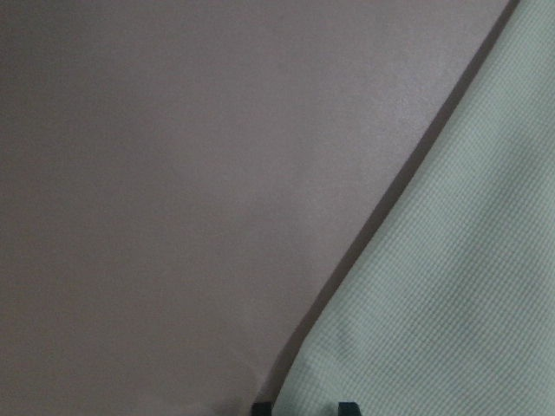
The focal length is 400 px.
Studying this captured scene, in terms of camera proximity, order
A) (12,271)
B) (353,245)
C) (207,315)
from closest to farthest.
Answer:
1. (12,271)
2. (207,315)
3. (353,245)

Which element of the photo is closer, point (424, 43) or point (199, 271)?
point (199, 271)

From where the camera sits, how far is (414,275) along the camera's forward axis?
17.5 centimetres

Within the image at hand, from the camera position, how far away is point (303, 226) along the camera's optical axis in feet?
0.550

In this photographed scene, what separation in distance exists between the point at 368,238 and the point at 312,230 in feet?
0.090

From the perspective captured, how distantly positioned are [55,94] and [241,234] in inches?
3.20

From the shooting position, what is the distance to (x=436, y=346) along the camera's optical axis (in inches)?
6.75

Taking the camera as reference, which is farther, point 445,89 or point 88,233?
point 445,89

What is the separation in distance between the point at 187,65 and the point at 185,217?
0.188 ft

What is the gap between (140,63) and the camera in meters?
0.146

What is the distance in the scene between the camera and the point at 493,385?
0.171 metres

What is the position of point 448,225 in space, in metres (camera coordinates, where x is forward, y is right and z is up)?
(0.182, 0.077, -0.007)

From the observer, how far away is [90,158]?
14.1 cm

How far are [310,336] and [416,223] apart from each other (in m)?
0.067

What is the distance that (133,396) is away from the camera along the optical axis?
0.145 meters

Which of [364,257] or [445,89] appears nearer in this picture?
[364,257]

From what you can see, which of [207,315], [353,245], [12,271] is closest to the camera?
[12,271]

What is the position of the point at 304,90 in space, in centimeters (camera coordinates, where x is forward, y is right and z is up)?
(16.8, 1.1, 5.0)

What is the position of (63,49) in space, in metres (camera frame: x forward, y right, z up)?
(0.138, -0.073, 0.055)

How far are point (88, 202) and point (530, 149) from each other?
0.194 metres

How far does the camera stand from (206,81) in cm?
15.4

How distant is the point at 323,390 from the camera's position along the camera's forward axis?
156 mm

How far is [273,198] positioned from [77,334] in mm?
86
